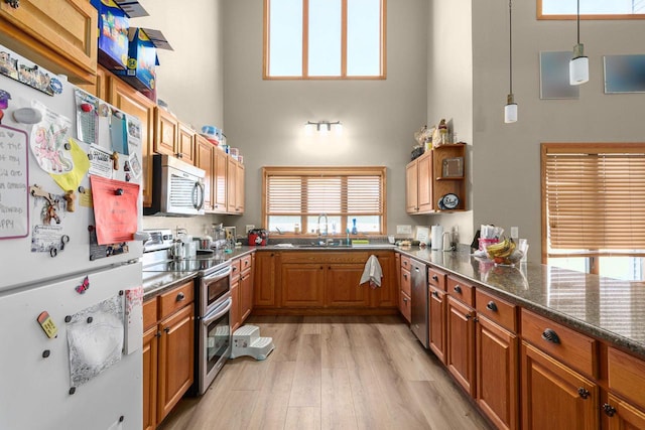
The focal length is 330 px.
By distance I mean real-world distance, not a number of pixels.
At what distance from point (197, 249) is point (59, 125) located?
2664 mm

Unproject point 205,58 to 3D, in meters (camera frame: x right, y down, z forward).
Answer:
(-1.53, -2.04, 4.33)

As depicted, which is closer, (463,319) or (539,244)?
(463,319)

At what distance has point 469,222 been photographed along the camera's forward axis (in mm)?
3520

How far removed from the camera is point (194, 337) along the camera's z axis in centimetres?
225

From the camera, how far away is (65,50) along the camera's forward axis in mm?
1153

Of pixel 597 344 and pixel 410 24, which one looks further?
pixel 410 24

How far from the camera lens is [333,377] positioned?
2604 millimetres

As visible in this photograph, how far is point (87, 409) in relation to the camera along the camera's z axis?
3.43 ft

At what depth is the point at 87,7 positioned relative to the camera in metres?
1.27

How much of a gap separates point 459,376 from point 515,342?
2.72 ft

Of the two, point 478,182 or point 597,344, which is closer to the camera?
point 597,344

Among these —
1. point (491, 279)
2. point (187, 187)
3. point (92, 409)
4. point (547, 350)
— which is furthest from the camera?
point (187, 187)

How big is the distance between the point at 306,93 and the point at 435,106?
1926 millimetres

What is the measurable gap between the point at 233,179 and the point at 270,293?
1.57m

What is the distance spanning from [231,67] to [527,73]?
4.01m

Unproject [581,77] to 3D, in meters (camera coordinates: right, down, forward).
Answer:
(1.81, -0.97, 2.31)

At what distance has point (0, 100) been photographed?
0.77m

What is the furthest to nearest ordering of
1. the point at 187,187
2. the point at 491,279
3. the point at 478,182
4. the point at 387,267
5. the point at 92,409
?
1. the point at 387,267
2. the point at 478,182
3. the point at 187,187
4. the point at 491,279
5. the point at 92,409

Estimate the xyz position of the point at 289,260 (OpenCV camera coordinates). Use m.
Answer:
(-0.43, 0.59, 4.32)

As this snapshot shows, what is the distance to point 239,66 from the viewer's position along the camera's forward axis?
16.9ft

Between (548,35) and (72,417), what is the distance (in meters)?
4.79

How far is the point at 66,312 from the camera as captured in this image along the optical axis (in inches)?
37.5
